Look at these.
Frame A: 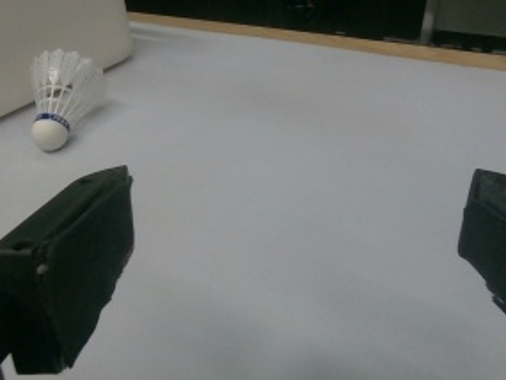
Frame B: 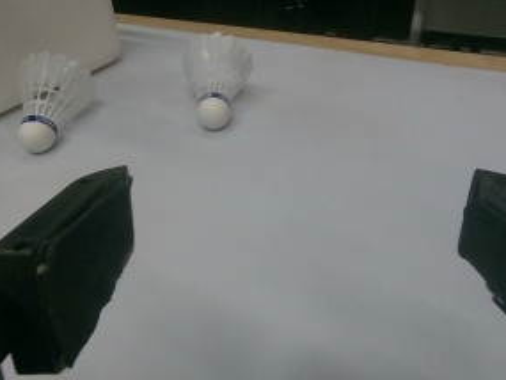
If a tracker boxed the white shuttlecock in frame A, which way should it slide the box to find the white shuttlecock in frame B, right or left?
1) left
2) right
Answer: 2
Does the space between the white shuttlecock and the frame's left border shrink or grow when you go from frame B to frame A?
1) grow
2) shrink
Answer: 2
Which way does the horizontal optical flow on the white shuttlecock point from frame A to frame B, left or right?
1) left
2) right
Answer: 2
